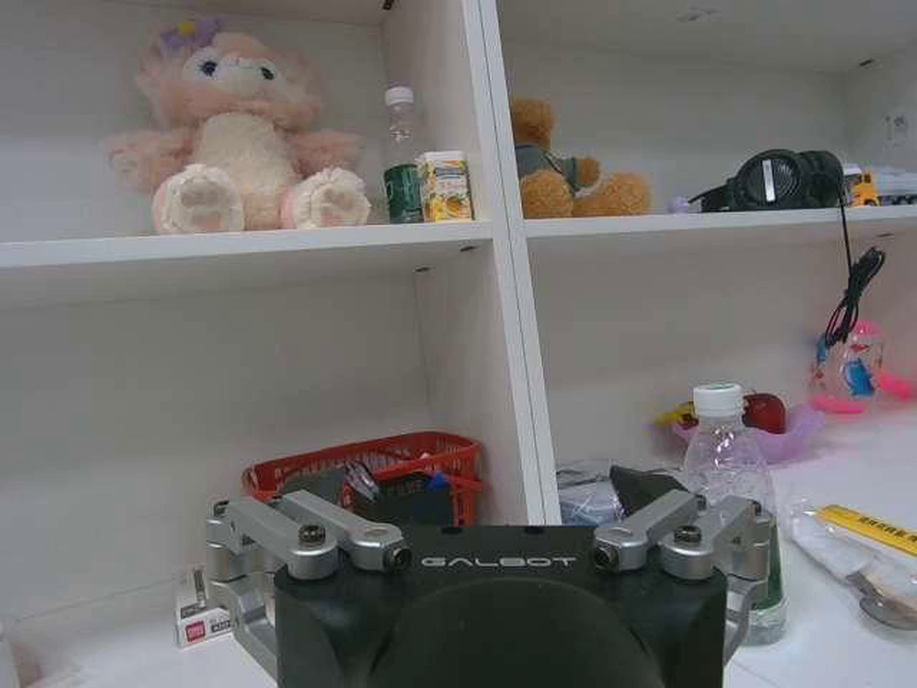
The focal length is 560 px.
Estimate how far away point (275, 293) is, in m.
0.700
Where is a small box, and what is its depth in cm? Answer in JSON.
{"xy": [440, 171], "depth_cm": 56.9}
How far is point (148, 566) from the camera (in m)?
0.636
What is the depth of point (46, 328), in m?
0.604
